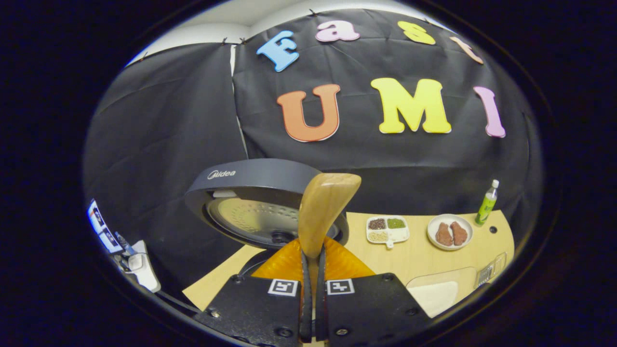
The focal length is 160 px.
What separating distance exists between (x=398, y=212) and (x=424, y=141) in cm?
39.5

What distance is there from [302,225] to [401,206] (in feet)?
2.272

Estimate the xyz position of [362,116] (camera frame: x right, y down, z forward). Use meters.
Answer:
(0.227, -0.288, 0.585)

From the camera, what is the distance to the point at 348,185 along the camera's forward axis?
0.090m

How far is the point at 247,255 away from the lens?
463 mm

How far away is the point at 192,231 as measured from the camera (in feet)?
2.467

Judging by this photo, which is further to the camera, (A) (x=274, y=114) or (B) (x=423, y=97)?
(A) (x=274, y=114)

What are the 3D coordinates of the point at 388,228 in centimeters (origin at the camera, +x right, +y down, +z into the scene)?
(29.9, 22.1, 49.3)

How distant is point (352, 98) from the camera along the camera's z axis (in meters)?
0.572

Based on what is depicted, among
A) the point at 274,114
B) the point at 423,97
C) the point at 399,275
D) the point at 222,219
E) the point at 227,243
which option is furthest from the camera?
the point at 227,243

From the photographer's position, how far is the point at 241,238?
0.774 feet

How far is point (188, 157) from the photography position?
72.5 cm

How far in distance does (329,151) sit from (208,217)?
597mm

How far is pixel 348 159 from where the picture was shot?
66.6 centimetres

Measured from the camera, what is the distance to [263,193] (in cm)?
11.5

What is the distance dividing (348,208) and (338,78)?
28.09 inches

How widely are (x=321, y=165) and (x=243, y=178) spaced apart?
2.048 ft

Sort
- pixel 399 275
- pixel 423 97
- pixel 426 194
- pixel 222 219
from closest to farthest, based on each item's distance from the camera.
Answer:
pixel 222 219
pixel 399 275
pixel 423 97
pixel 426 194

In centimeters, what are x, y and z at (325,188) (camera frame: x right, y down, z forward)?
(1.0, 0.8, 8.9)

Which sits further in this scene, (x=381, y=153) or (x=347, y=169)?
(x=347, y=169)

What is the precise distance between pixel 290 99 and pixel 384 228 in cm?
76.1

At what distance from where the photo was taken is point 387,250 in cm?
40.6

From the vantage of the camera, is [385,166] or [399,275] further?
[385,166]
